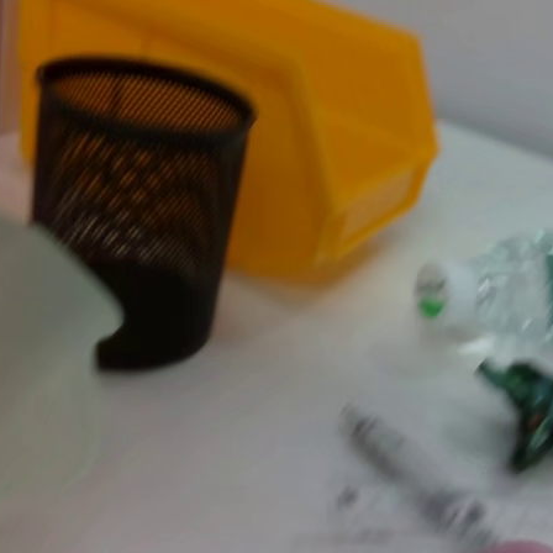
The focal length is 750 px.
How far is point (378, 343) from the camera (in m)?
0.374
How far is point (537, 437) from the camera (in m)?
0.311
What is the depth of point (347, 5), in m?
0.777
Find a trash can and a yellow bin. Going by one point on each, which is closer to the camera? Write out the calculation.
Trash can: at (140, 152), depth ≈ 26.5 cm
Yellow bin: at (332, 78), depth ≈ 46.7 cm
Comparison: 26.5 < 46.7
Closer to the camera: trash can
